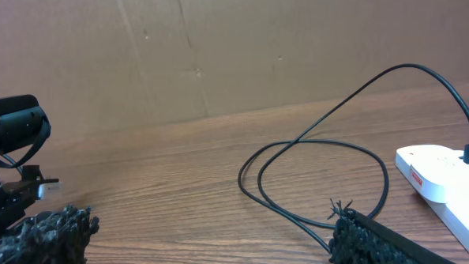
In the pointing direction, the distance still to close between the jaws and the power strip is 5.9 inches.
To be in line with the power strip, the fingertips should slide 8.9 inches to the right.
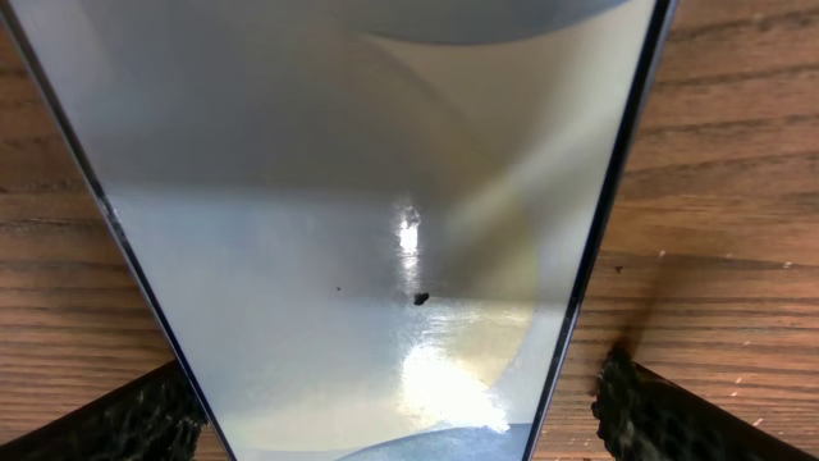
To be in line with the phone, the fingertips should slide 0.3 inches to the left.
